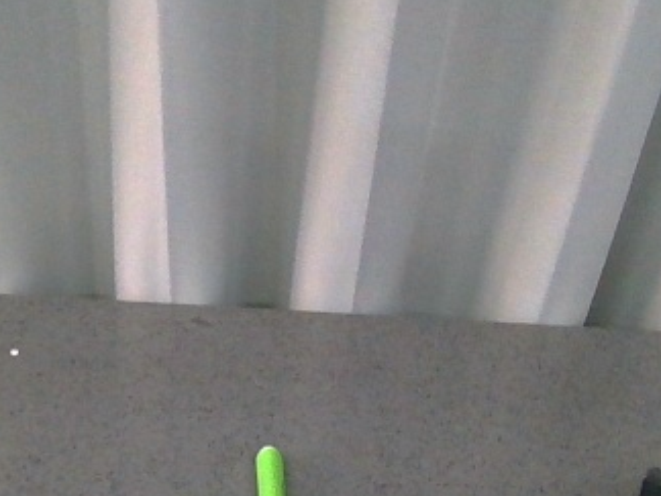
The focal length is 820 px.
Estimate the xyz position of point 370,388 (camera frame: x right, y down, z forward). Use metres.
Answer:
(0.028, 0.101, 0.585)

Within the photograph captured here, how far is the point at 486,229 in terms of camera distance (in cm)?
70.0

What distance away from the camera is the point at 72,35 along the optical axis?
586mm

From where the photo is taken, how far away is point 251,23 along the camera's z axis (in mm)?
591

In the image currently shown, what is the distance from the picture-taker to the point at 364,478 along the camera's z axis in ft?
1.631

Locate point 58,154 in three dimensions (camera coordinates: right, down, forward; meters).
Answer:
(-0.215, -0.074, 0.630)

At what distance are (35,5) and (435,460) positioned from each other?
41.7 centimetres

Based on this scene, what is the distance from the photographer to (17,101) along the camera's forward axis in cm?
59.9

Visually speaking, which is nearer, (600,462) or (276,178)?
(600,462)

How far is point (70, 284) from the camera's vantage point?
2.245 feet

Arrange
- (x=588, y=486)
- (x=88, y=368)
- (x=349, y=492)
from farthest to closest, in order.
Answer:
1. (x=88, y=368)
2. (x=588, y=486)
3. (x=349, y=492)

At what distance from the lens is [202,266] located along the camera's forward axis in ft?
2.142

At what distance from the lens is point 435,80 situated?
61.4 centimetres

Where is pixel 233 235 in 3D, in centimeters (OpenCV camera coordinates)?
(-7.9, -0.9, 65.9)

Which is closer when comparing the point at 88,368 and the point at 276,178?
the point at 88,368

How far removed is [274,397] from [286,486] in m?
0.091

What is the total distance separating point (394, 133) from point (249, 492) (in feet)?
0.922

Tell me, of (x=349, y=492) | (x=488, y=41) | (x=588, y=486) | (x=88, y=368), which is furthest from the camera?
(x=488, y=41)

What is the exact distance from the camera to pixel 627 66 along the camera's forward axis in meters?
0.597

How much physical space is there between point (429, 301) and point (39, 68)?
14.65 inches

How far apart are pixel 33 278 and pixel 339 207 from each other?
0.266 metres

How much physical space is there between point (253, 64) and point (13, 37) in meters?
0.175
